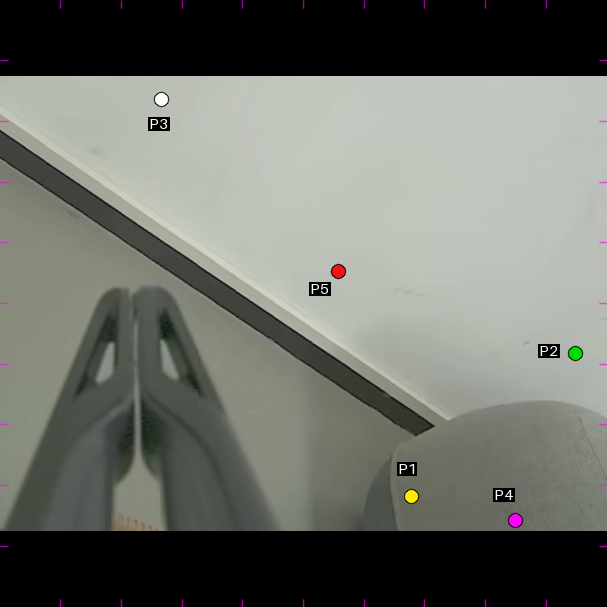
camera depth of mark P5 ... 0.883 m
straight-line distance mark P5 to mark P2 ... 0.373 m
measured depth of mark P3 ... 0.697 m
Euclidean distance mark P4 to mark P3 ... 0.591 m
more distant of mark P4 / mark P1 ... Mark P1
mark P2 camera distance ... 0.998 m
